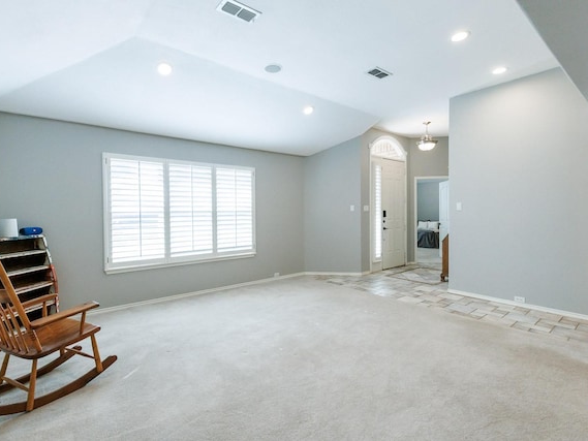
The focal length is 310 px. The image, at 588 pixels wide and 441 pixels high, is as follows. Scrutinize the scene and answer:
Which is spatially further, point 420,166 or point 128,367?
point 420,166

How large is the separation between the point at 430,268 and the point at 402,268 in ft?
2.03

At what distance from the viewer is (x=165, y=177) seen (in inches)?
173

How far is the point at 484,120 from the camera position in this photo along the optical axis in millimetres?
4423

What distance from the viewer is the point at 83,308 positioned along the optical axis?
2144mm

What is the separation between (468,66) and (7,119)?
5.27 meters

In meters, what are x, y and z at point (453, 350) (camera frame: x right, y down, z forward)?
(1.43, 1.18, 2.84)

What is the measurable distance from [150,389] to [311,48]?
3311 mm

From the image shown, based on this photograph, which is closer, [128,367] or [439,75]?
[128,367]

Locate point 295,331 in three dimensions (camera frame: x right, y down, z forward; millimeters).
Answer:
(6, 1184, 3292)

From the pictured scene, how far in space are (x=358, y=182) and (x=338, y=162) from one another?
566mm

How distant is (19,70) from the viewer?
2659mm

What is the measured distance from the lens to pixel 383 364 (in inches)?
101

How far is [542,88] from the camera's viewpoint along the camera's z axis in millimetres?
3933

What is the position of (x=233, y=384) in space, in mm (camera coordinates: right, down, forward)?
(-452, 1210, 2245)

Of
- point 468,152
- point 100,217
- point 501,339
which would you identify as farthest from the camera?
point 468,152

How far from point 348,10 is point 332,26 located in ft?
0.71

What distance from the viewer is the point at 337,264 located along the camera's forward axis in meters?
6.14

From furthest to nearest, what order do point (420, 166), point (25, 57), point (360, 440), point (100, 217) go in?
point (420, 166) > point (100, 217) > point (25, 57) > point (360, 440)

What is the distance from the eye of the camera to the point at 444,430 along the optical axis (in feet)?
5.87

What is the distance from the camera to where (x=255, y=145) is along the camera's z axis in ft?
17.4

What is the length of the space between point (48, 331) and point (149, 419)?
1111mm

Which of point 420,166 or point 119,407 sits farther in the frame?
point 420,166
